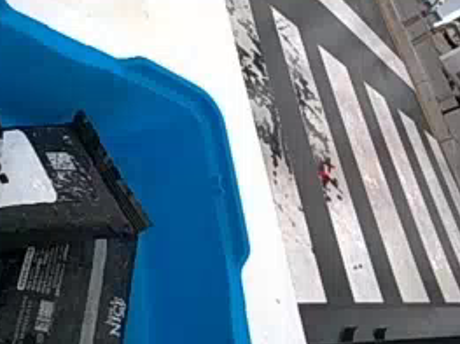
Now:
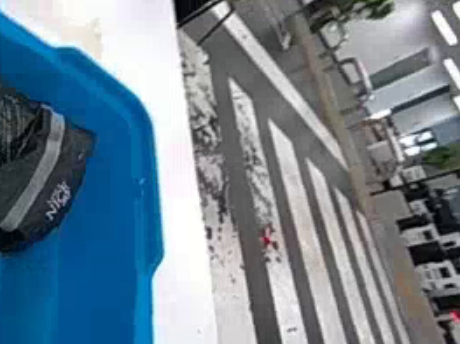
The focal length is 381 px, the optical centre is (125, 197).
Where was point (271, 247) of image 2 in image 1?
[331, 184]
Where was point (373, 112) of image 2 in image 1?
[444, 15]
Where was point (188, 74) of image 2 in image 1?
[228, 12]
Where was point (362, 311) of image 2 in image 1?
[436, 240]
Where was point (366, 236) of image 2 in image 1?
[438, 159]
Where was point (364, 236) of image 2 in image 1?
[435, 160]
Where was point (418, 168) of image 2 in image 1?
out of view
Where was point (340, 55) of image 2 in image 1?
out of view
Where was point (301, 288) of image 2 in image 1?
[366, 224]
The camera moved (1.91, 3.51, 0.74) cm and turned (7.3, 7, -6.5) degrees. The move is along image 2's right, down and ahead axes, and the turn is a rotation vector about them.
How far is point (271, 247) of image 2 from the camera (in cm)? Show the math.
Same point in image 1: (331, 184)
Lens distortion: small
Corrected for the turn = (331, 184) rotated by (-7.3, -7, 6.5) degrees = (273, 252)
Parallax in y = 252 - 247 = 5 px, too small to triangulate
Depth by eye ≈ 257.9 cm
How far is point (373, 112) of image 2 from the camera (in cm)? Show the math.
Same point in image 1: (444, 15)
Lens distortion: small
Corrected for the turn = (444, 15) rotated by (-7.3, -7, 6.5) degrees = (374, 114)
Parallax in y = 114 - 112 = 2 px, too small to triangulate
Depth by eye ≈ 680.7 cm
